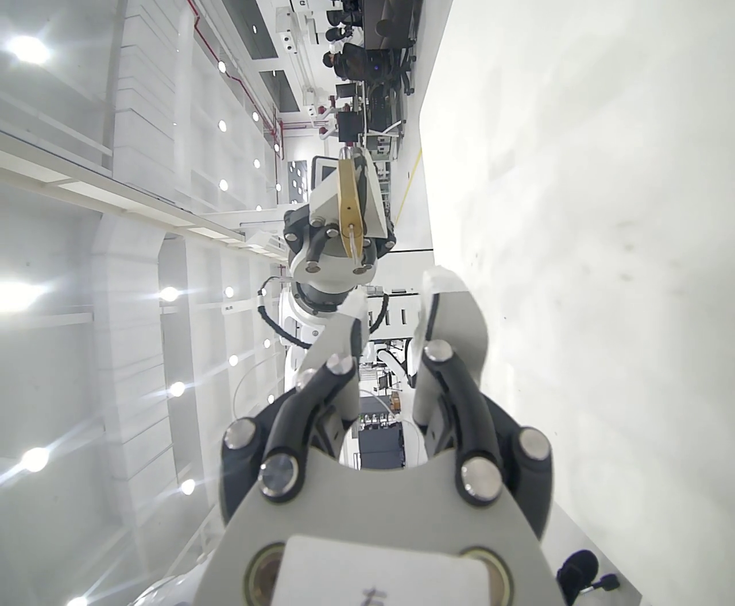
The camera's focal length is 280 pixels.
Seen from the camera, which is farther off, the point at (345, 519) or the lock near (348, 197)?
the lock near (348, 197)
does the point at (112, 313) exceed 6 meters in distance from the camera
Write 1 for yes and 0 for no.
0
